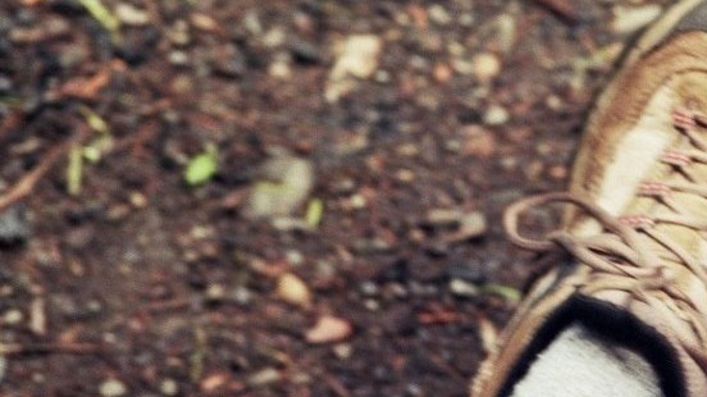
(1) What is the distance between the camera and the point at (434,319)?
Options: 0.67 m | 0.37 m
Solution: 0.67 m
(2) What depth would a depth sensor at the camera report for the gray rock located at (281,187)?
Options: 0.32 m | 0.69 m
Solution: 0.69 m
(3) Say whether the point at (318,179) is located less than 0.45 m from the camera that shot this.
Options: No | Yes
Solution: No
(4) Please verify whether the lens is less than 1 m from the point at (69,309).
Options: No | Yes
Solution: Yes
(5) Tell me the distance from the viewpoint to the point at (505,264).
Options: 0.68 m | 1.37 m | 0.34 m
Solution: 0.68 m
